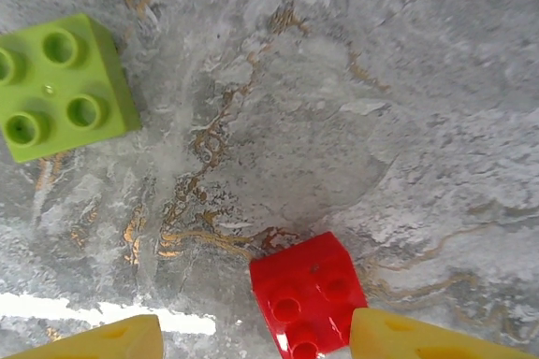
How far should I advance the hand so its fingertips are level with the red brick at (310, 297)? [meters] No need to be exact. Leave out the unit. 0.02
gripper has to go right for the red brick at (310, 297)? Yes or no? Yes.
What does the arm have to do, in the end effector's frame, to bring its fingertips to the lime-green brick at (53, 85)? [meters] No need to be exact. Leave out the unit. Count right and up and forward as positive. (-0.05, 0.06, 0.03)
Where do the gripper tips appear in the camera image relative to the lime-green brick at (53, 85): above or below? Below.
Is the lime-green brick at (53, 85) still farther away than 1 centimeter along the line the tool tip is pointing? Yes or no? Yes.
